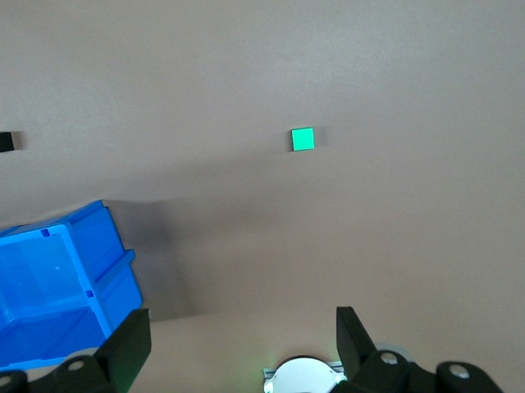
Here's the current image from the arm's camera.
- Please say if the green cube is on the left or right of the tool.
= right
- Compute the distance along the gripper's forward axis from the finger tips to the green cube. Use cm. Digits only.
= 39.2
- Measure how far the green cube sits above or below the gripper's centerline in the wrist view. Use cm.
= up 12.1
